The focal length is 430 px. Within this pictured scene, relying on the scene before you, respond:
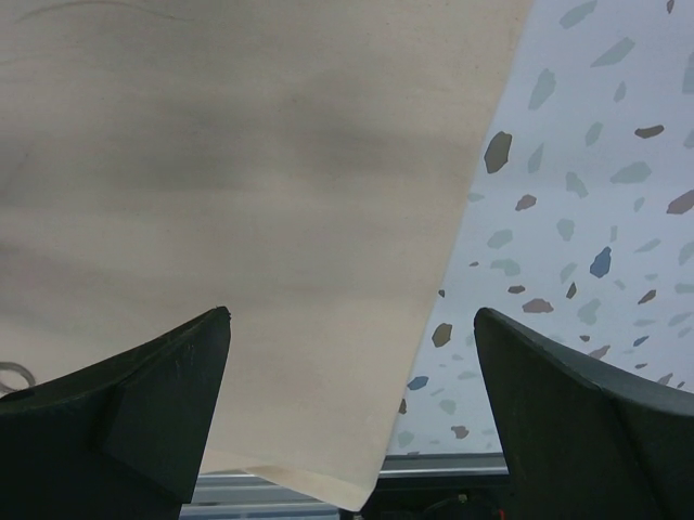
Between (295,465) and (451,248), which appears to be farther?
(295,465)

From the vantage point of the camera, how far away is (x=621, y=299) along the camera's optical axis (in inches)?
10.50

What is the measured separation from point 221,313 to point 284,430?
18.9cm

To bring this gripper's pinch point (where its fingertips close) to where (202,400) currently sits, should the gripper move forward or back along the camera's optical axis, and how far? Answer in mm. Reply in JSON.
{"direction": "back", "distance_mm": 27}

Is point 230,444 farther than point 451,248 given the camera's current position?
Yes

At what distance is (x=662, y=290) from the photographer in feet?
0.873

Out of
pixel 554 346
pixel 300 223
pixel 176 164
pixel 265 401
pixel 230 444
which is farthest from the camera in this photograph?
pixel 230 444

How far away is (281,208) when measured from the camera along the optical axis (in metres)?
0.208

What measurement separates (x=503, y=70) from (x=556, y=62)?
24mm

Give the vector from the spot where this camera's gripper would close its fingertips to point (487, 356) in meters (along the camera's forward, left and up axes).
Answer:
(-0.014, -0.043, -0.011)

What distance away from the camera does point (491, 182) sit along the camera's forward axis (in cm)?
21.3

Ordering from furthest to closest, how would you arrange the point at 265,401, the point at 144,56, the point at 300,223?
the point at 265,401 → the point at 300,223 → the point at 144,56

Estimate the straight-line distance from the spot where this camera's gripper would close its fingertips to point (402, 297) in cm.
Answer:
10.1

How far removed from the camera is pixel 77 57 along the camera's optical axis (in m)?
0.165

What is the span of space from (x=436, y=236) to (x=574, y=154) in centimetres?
7.8

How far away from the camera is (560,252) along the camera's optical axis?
0.242 meters

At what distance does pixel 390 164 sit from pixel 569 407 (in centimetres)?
14.2

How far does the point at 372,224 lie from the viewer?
21.8 cm

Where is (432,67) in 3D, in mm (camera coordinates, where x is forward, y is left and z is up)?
(179, -32, 84)

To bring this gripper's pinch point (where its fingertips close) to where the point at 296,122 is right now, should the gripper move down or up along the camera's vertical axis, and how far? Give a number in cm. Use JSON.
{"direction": "up", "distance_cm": 8.1}

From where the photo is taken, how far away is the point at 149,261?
219 mm

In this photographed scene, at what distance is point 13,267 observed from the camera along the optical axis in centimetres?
21.4

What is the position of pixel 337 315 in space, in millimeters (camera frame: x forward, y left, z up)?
(250, 10, -29)

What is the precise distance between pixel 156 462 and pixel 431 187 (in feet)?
0.538

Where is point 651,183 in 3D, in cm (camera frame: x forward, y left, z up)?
(22.1, -15.5, 4.4)

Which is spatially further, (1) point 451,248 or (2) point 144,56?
(1) point 451,248

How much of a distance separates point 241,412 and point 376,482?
0.468ft
